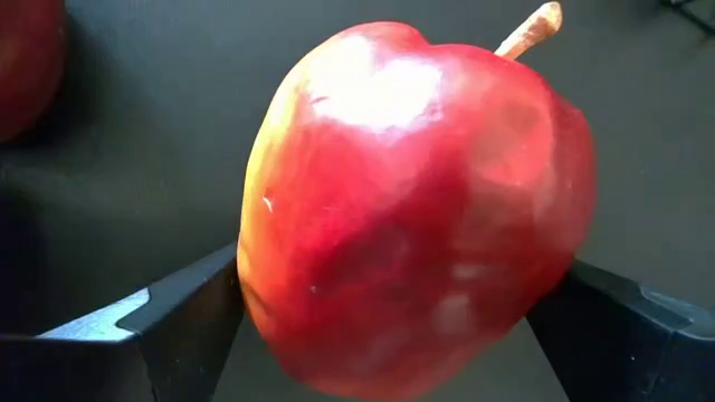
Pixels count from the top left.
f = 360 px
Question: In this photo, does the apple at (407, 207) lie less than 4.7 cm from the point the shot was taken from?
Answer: No.

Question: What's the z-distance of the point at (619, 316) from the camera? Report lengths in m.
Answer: 0.069 m.

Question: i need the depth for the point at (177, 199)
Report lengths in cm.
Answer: 12.3 cm.

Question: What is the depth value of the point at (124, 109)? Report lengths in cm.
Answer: 12.1 cm.

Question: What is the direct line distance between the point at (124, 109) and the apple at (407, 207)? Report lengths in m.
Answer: 0.111 m.

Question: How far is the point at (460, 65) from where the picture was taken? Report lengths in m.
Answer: 0.064 m.

